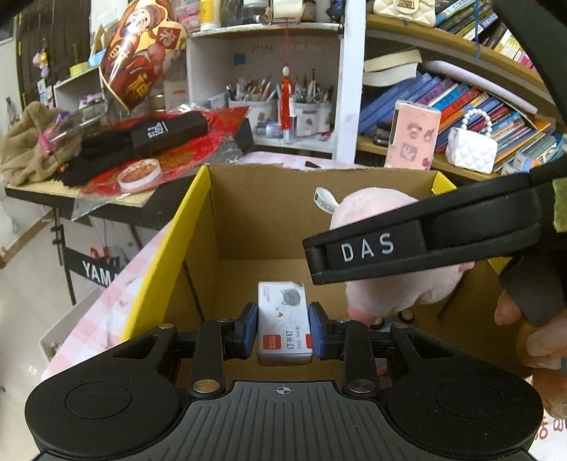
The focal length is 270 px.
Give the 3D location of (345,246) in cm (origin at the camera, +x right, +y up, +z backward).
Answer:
(2.1, -0.1, -9.1)

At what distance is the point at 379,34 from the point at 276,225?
0.536 metres

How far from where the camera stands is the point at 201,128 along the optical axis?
485 millimetres

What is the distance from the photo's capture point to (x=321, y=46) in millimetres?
621

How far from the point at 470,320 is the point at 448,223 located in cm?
17.4

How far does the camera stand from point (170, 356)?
78 millimetres

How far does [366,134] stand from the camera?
56.2 cm

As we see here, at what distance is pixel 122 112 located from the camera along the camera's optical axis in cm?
52.5

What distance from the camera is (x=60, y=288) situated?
1076mm

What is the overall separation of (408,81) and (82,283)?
4.666 ft

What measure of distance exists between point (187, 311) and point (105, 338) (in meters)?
0.127

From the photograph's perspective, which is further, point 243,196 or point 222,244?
point 222,244

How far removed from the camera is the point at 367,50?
0.462 meters

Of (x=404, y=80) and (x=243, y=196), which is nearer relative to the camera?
(x=243, y=196)

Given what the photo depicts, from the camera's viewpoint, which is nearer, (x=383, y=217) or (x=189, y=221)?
(x=383, y=217)

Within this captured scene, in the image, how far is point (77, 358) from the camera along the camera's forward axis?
0.183 meters

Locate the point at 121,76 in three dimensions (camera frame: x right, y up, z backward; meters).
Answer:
(-0.394, 0.403, -0.446)

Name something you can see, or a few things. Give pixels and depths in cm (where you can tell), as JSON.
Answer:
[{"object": "small white staple box", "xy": [284, 318], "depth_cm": 12.9}, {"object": "plush", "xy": [389, 283]}]
